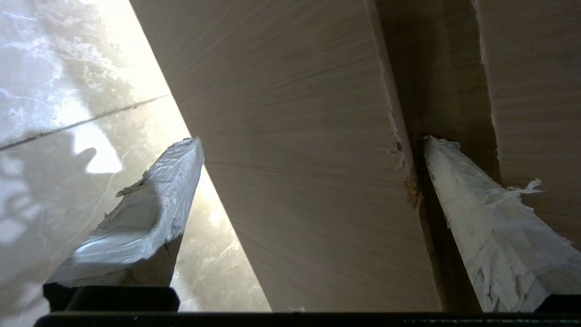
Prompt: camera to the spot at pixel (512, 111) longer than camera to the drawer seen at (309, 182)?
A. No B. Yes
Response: A.

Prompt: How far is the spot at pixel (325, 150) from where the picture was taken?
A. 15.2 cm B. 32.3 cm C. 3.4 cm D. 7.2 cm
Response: A.

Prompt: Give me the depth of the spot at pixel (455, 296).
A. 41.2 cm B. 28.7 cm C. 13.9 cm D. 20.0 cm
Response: C.

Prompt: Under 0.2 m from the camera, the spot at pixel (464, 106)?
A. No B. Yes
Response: B.

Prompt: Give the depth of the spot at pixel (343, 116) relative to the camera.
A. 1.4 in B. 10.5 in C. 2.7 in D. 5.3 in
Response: D.

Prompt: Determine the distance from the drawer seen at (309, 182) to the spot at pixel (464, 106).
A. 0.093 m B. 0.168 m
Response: A.

